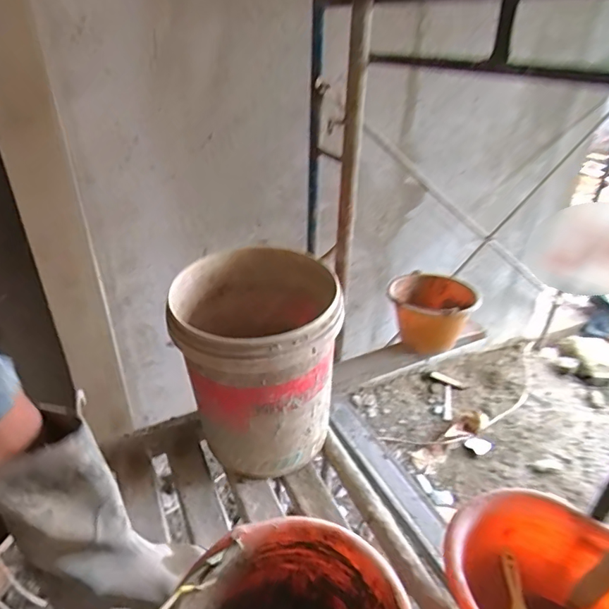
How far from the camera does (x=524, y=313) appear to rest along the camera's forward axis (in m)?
2.365

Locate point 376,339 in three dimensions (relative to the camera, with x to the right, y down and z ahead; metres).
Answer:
(0.338, 0.165, 2.178)

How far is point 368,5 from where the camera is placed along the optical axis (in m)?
0.909

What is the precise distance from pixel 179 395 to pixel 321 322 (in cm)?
132.9

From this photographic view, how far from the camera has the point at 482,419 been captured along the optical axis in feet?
7.408

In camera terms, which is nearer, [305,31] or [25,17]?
[25,17]

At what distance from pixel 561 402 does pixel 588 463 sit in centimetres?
40.7

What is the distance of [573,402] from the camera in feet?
7.991

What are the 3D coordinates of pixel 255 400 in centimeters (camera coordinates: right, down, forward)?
(-8.3, 16.1, 78.0)

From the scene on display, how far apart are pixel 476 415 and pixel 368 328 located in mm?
684

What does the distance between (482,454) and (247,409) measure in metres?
1.684

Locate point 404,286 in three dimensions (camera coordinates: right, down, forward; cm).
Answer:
(30.1, -5.4, 139.3)

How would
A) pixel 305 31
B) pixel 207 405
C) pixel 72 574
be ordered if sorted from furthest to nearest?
1. pixel 305 31
2. pixel 207 405
3. pixel 72 574

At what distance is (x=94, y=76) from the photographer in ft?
4.181

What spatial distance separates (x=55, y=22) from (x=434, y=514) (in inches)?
58.11

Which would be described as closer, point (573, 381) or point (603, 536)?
point (603, 536)

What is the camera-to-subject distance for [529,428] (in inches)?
89.14

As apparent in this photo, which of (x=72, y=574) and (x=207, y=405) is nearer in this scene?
(x=72, y=574)

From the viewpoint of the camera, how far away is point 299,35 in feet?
4.608

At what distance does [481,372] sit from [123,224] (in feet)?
6.655

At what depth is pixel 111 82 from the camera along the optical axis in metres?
1.291

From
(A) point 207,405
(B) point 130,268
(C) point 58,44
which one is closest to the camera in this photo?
(A) point 207,405

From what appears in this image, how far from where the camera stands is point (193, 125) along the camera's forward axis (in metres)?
1.432
